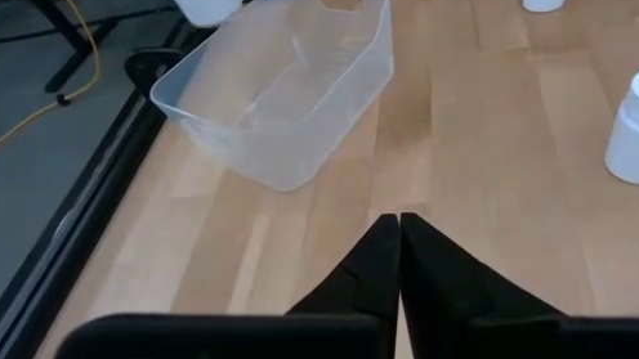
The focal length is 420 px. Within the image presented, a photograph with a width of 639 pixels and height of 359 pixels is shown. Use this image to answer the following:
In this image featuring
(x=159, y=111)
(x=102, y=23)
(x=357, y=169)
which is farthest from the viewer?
(x=102, y=23)

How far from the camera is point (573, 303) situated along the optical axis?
0.227m

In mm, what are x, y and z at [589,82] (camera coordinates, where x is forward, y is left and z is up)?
(319, -222, 79)

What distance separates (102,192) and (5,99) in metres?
2.688

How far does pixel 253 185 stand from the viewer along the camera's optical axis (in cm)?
36.5

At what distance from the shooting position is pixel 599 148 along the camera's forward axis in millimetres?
280

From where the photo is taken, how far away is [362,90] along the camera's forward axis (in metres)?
0.365

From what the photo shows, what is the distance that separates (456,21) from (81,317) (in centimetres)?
43.2

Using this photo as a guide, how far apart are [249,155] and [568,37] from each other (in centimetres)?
30.5

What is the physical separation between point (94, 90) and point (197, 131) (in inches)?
88.45

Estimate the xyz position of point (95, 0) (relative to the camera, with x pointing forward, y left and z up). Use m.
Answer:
(3.183, 1.646, 1.328)

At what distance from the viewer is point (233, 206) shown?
35.8 cm

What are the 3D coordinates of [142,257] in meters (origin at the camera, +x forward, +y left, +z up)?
(0.354, 0.142, -0.063)

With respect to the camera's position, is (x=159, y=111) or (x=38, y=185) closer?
(x=159, y=111)

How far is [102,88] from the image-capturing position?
2.255 meters

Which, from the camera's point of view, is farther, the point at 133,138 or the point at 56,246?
the point at 133,138

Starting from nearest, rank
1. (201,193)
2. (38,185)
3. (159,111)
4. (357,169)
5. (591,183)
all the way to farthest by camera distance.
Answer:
1. (591,183)
2. (357,169)
3. (201,193)
4. (159,111)
5. (38,185)

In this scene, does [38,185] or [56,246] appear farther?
[38,185]

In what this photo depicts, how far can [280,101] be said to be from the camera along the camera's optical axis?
426mm

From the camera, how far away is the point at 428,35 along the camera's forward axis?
422mm

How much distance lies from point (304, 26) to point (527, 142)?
261mm

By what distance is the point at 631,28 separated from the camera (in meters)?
0.339

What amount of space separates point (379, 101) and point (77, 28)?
2953 mm
